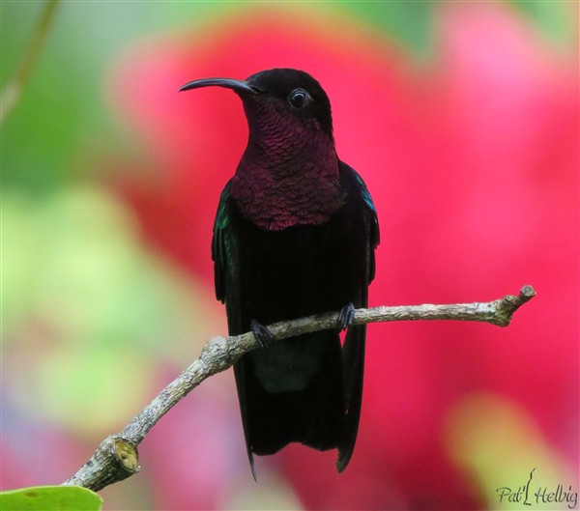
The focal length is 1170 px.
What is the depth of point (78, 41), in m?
0.371
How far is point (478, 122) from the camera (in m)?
0.368
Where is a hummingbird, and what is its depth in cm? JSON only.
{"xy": [293, 266], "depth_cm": 32.6}
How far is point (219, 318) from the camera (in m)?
0.362
